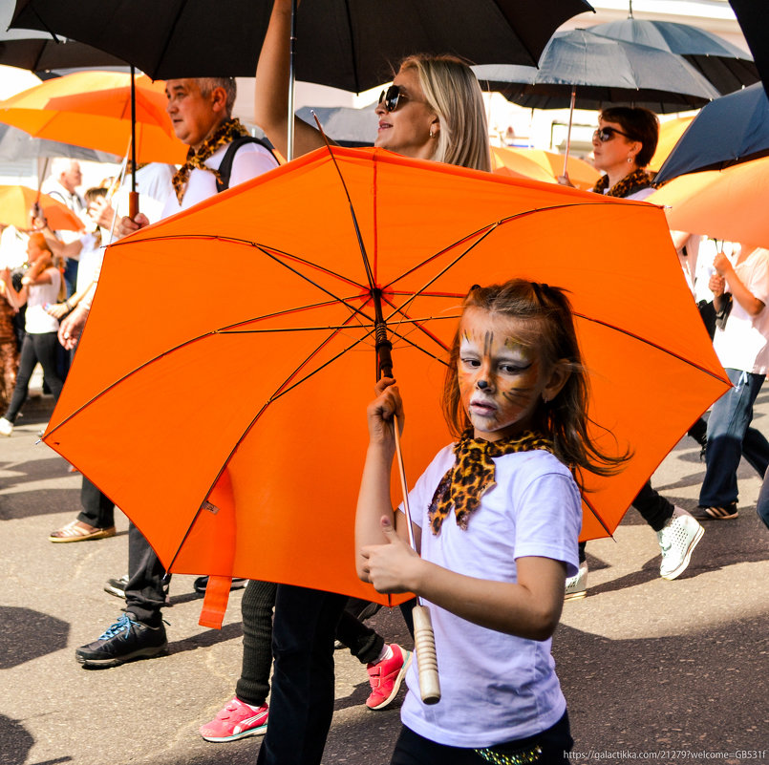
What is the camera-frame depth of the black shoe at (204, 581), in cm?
543.8
